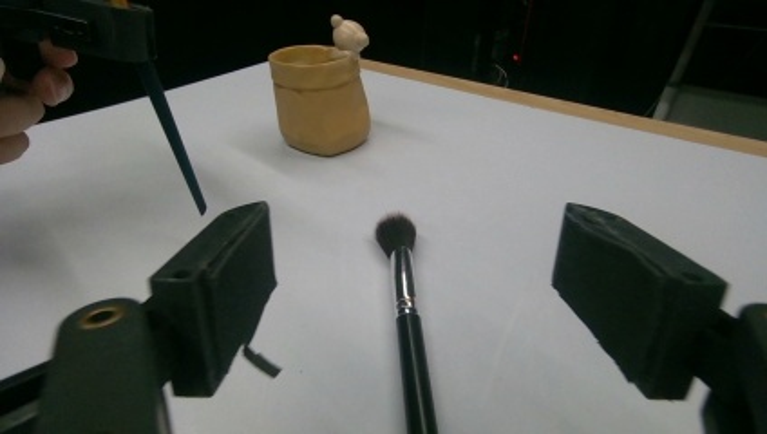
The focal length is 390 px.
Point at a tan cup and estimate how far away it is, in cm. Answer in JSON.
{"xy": [322, 113], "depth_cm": 32.2}
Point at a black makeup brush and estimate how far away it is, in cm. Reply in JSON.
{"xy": [395, 230], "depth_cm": 23.0}
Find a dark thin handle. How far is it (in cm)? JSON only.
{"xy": [416, 386], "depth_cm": 15.7}
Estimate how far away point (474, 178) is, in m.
0.310
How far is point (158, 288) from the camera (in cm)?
6.2
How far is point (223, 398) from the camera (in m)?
0.168
